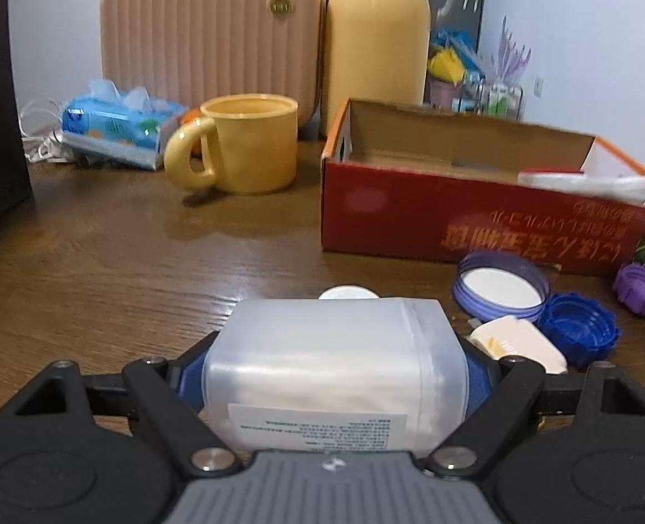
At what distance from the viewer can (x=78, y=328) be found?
0.22 meters

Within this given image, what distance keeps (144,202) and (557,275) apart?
1.189 ft

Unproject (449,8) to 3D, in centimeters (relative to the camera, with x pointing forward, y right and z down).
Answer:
(44.8, 16.5, -33.0)

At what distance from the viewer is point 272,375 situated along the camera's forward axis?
105mm

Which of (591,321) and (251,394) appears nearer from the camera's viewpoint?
(251,394)

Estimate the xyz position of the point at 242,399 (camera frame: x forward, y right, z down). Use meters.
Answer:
(0.104, -0.021, 0.036)

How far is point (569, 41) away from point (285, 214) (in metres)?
1.65

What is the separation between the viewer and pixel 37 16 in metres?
2.19

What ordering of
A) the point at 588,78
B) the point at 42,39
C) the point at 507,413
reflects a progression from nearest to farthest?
the point at 507,413
the point at 588,78
the point at 42,39

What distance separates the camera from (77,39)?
230.9cm

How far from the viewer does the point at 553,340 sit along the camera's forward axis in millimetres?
209

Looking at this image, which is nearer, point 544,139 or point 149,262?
point 149,262

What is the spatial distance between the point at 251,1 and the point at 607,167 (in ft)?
1.54

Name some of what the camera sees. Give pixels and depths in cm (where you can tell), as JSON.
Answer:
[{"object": "cream plug", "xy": [520, 347]}, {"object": "red cardboard box", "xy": [476, 217], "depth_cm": 27.0}, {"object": "frosted white plastic box", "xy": [338, 361], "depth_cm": 10.7}, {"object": "yellow mug", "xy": [243, 150], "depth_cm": 35.5}, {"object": "blue cap", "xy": [581, 327]}, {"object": "lilac lid", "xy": [501, 286], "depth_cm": 26.8}]

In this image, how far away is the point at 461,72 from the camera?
7.422 ft

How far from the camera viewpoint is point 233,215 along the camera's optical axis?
0.35m

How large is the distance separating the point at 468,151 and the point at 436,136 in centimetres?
4.3

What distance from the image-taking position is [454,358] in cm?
10.6
